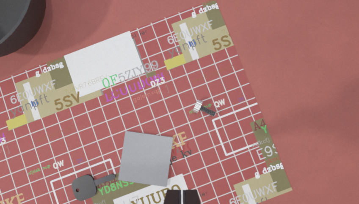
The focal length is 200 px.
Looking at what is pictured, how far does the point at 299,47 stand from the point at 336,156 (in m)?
0.127

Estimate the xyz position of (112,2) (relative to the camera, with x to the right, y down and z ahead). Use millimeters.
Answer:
(-80, -118, 240)

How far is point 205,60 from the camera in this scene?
23.2 centimetres

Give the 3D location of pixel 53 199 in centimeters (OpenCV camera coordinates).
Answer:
(-14.1, 10.9, 22.6)

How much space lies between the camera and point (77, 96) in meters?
0.233

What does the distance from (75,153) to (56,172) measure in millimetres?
29

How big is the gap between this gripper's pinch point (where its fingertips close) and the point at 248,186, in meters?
0.119

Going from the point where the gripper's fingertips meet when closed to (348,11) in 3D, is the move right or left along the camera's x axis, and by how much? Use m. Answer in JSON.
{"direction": "right", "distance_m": 0.193}

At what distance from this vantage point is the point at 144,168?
222mm

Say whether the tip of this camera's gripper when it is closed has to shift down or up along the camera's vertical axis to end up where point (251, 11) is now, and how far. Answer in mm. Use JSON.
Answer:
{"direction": "up", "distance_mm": 167}

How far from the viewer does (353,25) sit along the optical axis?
232 mm

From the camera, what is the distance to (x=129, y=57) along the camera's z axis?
234 millimetres

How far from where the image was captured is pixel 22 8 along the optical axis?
0.777 feet

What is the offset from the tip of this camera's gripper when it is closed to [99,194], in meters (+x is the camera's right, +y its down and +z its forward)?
(-0.090, 0.040, 0.092)

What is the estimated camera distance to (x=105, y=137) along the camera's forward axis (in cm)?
22.9

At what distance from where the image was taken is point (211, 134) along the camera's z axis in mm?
226

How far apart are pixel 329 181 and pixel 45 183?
1.032 ft

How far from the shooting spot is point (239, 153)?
0.224 meters

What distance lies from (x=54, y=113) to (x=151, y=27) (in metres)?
0.149

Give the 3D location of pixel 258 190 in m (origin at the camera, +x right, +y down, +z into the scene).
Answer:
(0.086, 0.097, 0.221)

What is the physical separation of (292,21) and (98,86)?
0.236 m

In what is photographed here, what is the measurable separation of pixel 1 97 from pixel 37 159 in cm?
8.4
